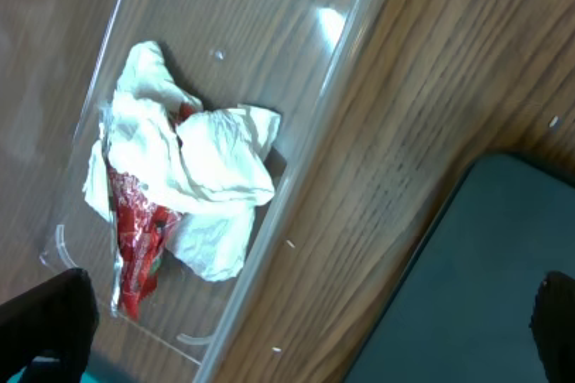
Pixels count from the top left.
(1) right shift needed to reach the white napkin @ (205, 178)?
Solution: No.
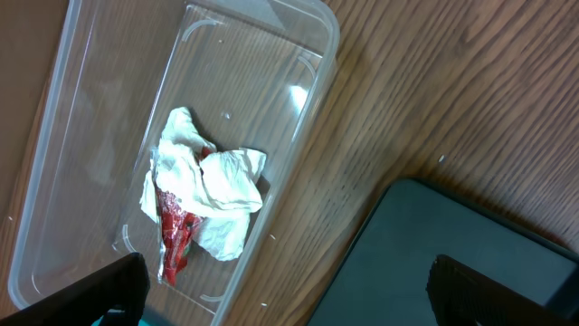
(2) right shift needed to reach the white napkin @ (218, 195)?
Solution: No.
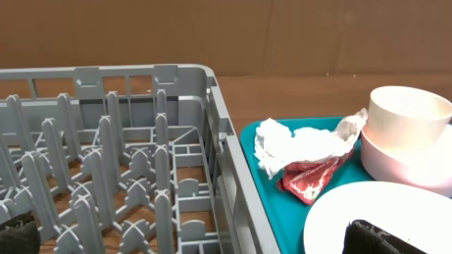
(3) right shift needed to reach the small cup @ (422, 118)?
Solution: Yes.
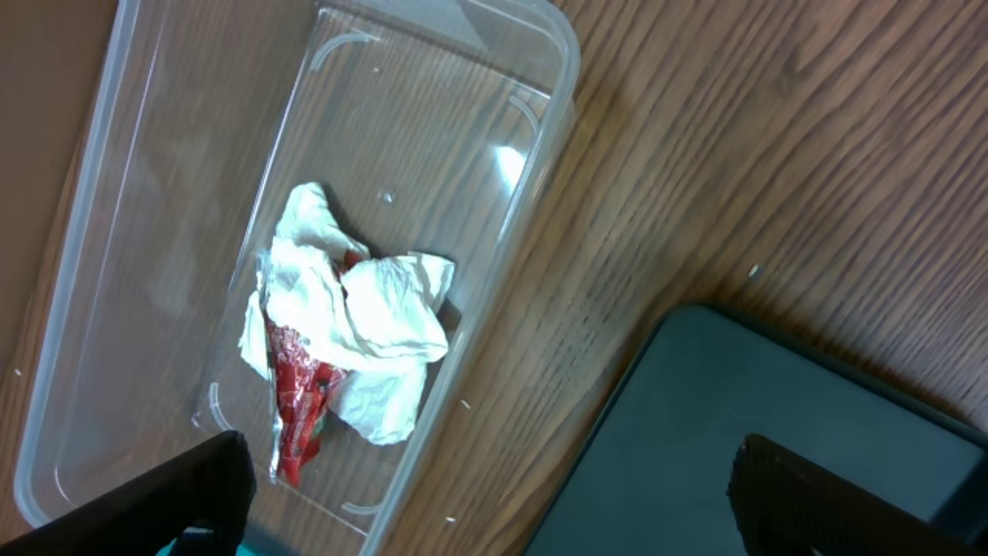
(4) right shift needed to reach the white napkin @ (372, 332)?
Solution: No.
